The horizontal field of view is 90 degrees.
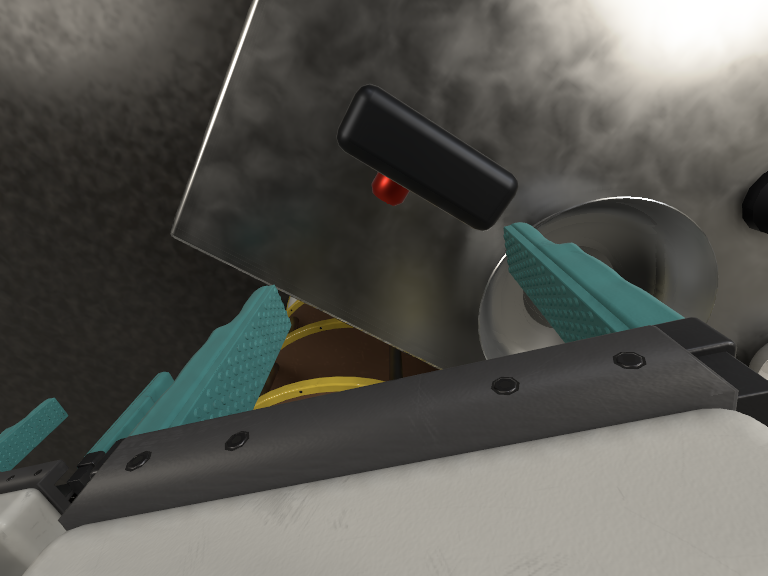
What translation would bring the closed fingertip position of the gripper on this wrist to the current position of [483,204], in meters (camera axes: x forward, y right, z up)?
(0.101, 0.071, 0.058)

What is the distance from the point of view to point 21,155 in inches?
53.90

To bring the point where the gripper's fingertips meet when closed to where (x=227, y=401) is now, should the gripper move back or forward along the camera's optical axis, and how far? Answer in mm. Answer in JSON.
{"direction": "back", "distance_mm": 62}

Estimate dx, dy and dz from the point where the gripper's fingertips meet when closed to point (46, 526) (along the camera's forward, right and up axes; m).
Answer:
(0.051, -0.212, -0.152)

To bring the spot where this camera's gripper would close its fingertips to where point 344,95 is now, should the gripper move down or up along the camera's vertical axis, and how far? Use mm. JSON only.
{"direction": "up", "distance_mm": 246}

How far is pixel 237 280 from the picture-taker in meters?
1.565

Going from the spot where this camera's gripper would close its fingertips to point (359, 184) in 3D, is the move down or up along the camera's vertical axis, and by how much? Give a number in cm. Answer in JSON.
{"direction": "up", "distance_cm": 14.3}

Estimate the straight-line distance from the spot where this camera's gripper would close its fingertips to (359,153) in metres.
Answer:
0.129

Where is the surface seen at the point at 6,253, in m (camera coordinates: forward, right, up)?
(1.521, -1.500, 0.137)

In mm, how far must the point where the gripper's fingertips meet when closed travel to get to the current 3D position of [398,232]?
397

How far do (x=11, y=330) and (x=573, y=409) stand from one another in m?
2.309

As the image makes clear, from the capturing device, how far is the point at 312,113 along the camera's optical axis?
50.8cm

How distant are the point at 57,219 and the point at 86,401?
89.6 cm

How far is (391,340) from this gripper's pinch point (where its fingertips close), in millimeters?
475

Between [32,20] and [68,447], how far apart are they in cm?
187.8

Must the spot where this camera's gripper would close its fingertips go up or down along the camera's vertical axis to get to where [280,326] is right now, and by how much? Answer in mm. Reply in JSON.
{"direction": "down", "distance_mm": 23}

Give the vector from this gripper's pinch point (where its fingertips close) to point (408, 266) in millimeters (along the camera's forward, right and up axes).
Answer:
(410, 35, 29)

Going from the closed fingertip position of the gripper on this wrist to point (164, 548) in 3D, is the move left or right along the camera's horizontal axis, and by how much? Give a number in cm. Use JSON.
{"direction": "left", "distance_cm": 3.5}

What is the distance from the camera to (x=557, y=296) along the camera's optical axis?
0.123 meters

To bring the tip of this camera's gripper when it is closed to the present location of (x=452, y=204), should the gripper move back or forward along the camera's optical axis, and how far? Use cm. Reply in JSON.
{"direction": "forward", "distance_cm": 10.2}
